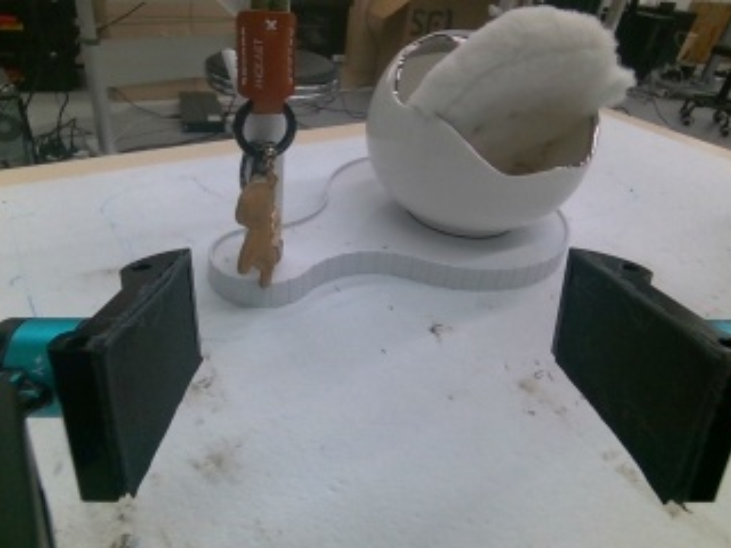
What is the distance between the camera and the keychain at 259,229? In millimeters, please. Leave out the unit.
240

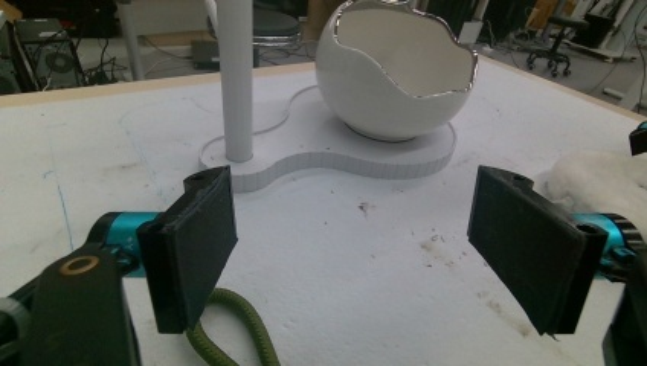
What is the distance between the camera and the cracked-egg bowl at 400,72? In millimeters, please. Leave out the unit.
335

